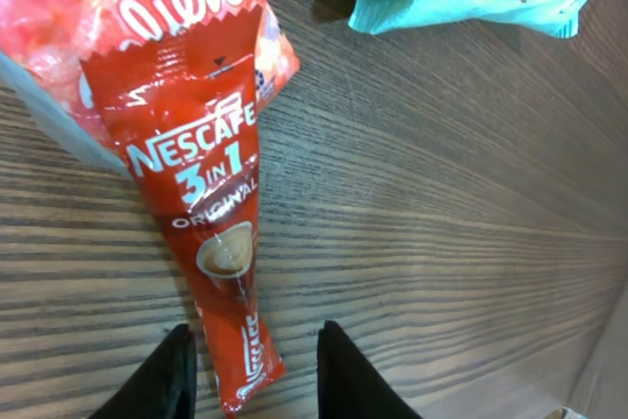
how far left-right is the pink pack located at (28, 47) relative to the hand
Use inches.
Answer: 1.6 inches left
